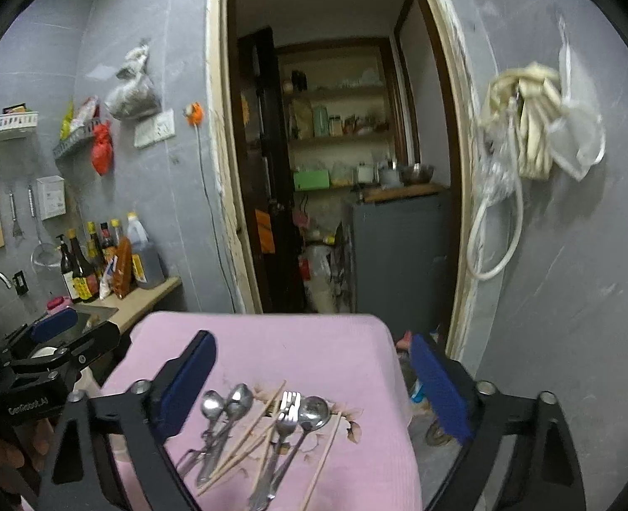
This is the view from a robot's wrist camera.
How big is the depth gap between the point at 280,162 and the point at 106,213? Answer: The point at 280,162 is farther by 0.75 m.
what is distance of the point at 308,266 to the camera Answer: Maybe 1.65 m.
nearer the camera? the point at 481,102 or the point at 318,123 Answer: The point at 481,102 is nearer.
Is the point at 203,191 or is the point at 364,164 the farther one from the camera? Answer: The point at 364,164 sits farther back.
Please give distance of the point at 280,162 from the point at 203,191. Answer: Roughly 0.89 m in a straight line.
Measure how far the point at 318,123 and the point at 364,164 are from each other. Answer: roughly 0.47 m
